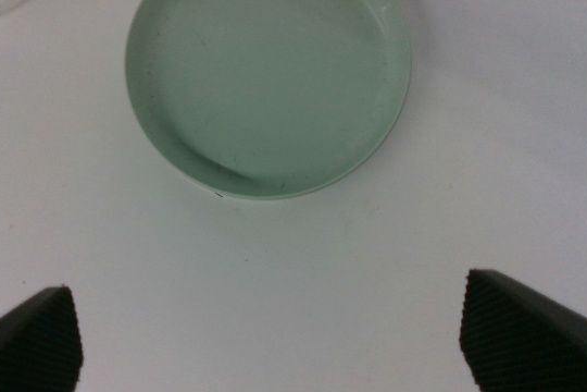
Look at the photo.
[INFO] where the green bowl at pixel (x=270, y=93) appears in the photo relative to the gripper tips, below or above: above
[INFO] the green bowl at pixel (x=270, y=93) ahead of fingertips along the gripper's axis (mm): 231
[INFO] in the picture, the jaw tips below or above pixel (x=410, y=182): below
